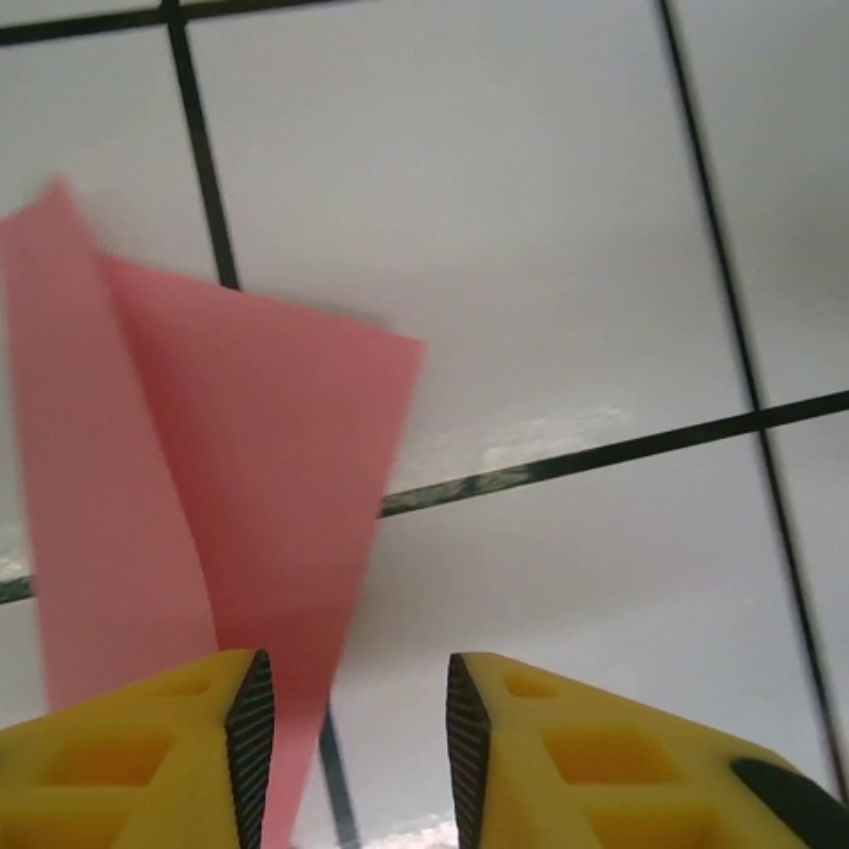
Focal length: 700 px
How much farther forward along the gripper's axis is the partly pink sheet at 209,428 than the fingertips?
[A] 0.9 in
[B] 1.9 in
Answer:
[B]
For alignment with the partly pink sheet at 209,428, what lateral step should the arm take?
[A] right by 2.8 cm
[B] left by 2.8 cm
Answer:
[B]
